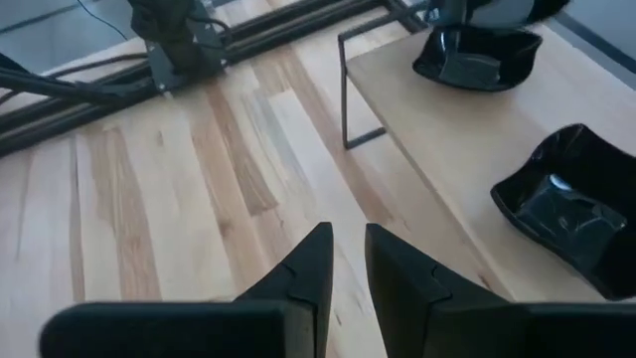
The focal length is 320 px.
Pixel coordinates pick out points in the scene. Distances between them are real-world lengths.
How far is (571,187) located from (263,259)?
307mm

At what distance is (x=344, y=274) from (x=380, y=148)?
17.8cm

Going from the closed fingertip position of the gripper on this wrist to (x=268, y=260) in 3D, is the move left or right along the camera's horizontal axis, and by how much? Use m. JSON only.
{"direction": "left", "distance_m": 0.069}

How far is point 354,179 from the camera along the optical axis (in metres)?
0.43

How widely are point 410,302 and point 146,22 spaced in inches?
20.36

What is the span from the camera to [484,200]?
0.24 meters

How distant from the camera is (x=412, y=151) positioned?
269mm

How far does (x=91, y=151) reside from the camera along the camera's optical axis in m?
0.50

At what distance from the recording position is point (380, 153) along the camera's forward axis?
44.2 cm

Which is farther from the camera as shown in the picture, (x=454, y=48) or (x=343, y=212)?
(x=343, y=212)

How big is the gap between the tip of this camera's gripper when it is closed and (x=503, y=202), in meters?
0.14

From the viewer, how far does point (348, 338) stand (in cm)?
34.0

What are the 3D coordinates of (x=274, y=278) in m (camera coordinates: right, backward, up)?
(-0.009, -0.068, -0.021)

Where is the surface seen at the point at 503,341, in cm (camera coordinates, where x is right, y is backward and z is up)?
(2.3, -4.0, -2.0)

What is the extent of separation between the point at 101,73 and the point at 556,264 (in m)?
0.69

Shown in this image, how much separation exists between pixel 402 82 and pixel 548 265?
0.620 feet

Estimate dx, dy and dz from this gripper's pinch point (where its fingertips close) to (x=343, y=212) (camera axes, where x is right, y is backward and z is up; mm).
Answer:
(21, -299, -22)

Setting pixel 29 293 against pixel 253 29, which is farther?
pixel 253 29

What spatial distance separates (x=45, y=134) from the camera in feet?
1.70

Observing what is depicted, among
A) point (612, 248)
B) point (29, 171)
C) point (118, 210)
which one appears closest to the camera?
point (612, 248)

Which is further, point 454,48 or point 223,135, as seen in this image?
point 223,135

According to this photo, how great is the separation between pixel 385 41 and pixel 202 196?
385 millimetres

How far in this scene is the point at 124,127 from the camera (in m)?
0.52

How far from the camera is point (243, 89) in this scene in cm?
52.7

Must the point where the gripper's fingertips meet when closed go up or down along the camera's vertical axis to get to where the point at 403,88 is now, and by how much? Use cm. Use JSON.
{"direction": "up", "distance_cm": 10.4}

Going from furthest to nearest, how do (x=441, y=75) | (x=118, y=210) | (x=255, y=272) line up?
1. (x=118, y=210)
2. (x=255, y=272)
3. (x=441, y=75)

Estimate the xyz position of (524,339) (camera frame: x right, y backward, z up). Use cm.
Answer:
(2.4, -3.7, -1.8)
